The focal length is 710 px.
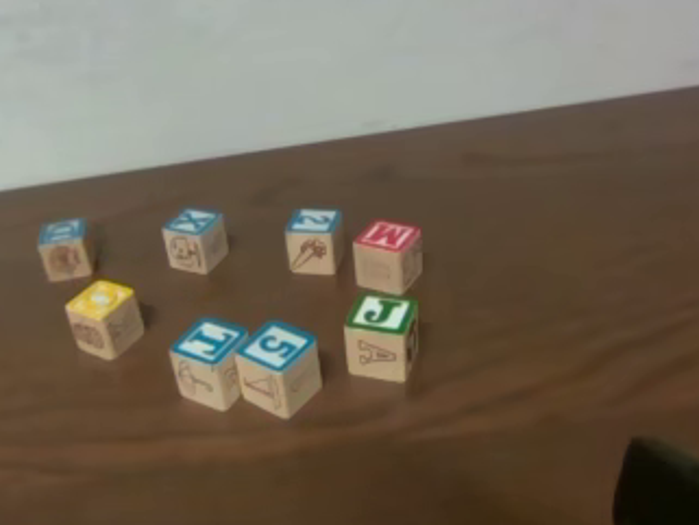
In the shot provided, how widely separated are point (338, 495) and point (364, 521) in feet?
0.054

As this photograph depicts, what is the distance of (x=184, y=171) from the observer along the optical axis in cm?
59.5

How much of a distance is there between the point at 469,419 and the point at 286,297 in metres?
0.139

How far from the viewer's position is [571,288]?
1.348ft

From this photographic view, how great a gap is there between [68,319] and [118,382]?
78 millimetres

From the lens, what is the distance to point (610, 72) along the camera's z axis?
641 millimetres

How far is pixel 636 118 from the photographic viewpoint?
1.971ft

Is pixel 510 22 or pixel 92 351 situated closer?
pixel 92 351

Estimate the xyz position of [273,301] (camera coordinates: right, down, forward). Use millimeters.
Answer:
(-47, 23, 420)

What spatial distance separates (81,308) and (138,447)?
94 millimetres

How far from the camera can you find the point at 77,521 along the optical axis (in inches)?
11.47

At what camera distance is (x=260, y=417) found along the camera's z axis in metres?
0.340

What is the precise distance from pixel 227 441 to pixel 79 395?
0.092 m

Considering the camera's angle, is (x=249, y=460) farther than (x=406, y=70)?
No

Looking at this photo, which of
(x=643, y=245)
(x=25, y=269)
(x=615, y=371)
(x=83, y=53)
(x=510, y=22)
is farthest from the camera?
(x=510, y=22)

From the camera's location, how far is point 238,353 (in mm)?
333

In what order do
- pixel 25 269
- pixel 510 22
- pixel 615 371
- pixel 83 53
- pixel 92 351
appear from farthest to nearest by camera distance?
pixel 510 22 > pixel 83 53 > pixel 25 269 > pixel 92 351 > pixel 615 371

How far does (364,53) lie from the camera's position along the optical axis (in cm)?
59.5

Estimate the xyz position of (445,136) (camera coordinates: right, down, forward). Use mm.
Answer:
(77, -105, 607)

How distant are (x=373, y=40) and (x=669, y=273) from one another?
299 mm

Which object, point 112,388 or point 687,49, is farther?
point 687,49

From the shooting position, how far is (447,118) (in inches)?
25.02

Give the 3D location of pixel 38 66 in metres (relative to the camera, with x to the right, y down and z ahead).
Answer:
(-0.257, -0.162, 0.551)
